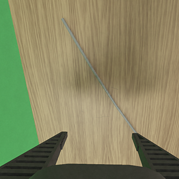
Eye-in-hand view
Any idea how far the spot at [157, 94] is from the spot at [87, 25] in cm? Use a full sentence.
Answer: The distance of the spot at [157, 94] from the spot at [87, 25] is about 12.8 centimeters.
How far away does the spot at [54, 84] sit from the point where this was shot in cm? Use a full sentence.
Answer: The spot at [54, 84] appears at a camera distance of 17.5 centimeters.
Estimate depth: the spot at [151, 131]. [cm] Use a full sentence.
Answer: By my estimate, the spot at [151, 131] is 17.9 centimeters from the camera.
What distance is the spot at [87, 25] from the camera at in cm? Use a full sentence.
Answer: Along the camera's viewing axis, the spot at [87, 25] is 14.6 centimeters out.
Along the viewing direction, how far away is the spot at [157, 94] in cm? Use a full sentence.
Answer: The camera sees the spot at [157, 94] at a depth of 16.1 centimeters.
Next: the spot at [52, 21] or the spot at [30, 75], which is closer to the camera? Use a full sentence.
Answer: Of the spot at [52, 21] and the spot at [30, 75], the lower depth value goes to the spot at [52, 21].
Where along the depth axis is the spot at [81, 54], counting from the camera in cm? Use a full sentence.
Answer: From the lens, the spot at [81, 54] is about 15.8 centimeters away.
